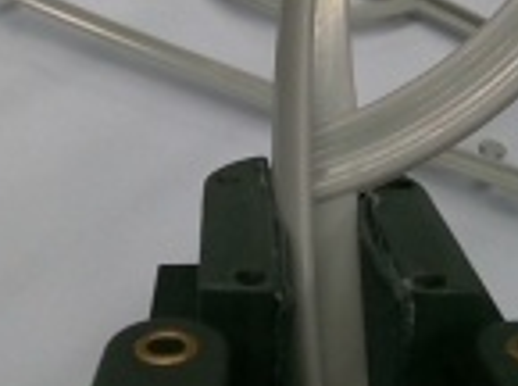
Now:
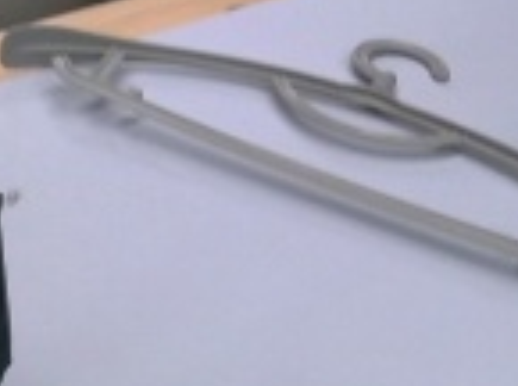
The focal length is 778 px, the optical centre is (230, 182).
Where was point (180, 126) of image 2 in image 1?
[65, 12]
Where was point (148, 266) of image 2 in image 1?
[16, 210]
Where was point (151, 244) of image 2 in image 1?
[23, 179]
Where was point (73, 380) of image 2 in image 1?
out of view
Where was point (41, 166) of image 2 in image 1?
out of view
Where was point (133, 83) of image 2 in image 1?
out of view
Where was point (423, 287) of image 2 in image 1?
hidden
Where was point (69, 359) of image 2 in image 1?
out of view
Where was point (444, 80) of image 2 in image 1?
out of view
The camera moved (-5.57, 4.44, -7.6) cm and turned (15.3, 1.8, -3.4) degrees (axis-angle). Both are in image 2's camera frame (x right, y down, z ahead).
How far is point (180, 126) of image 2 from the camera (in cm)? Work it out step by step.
Same point in image 1: (65, 12)
Lens distortion: small
Corrected for the turn = (65, 12) rotated by (-15.3, -1.8, 3.4) degrees = (47, 212)
Shift in x = 47 − 180 = -133 px
Pixels from centre = 47 − 230 = -183 px
Depth = (focal length × move right − pixels from centre × move ahead) / shift = (778 × (-5.57) − (-183) × (-7.6)) / (-133) = (-4333.46 − 1390.8) / (-133) = -5724.26 / (-133) = 43.0 cm
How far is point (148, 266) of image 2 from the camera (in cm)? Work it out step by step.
Same point in image 1: (16, 210)
Lens distortion: small
Corrected for the turn = (16, 210) rotated by (-15.3, -1.8, 3.4) degrees = (-29, 412)
Shift in x = -29 − 148 = -177 px
Pixels from centre = -29 − 230 = -259 px
Depth = (focal length × move right − pixels from centre × move ahead) / shift = (778 × (-5.57) − (-259) × (-7.6)) / (-177) = (-4333.46 − 1968.4) / (-177) = -6301.86 / (-177) = 35.6 cm
